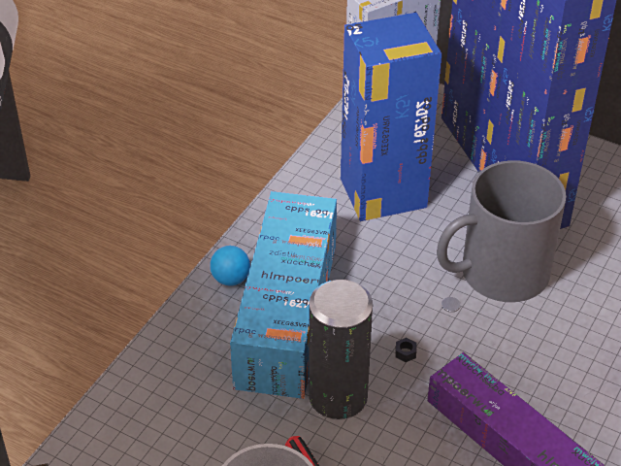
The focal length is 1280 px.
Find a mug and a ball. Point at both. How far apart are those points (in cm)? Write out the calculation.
Mug: pixel (505, 245), depth ≈ 119.0 cm
Ball: pixel (230, 265), depth ≈ 122.9 cm
Offset across the image ≈ 25.9 cm
Depth offset = 122.9 − 119.0 = 3.9 cm
Distance = √(offset across the image² + depth offset²) = √(25.9² + 3.9²) = 26.2 cm
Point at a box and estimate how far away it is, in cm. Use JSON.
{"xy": [282, 295], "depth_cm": 115.7}
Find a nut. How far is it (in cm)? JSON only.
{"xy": [406, 354], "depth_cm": 118.2}
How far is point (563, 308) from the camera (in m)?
1.237
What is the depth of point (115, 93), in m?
2.655
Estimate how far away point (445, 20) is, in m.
1.644
